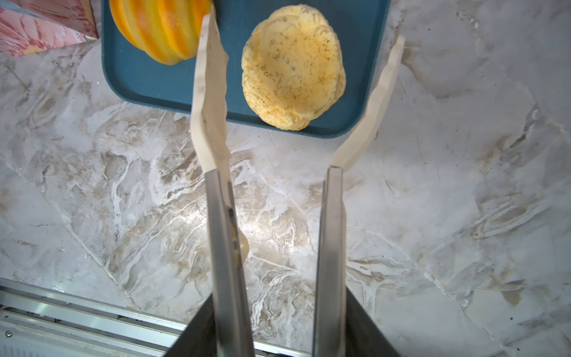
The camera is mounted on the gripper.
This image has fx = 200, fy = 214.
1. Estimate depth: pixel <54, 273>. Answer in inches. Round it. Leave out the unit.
11
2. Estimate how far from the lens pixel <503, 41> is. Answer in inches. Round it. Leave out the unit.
7
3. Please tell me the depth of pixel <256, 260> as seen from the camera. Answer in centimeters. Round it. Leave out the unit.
24
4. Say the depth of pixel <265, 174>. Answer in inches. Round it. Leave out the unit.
9
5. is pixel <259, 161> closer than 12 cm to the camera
nope
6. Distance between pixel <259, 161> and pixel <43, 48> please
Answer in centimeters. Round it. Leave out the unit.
27
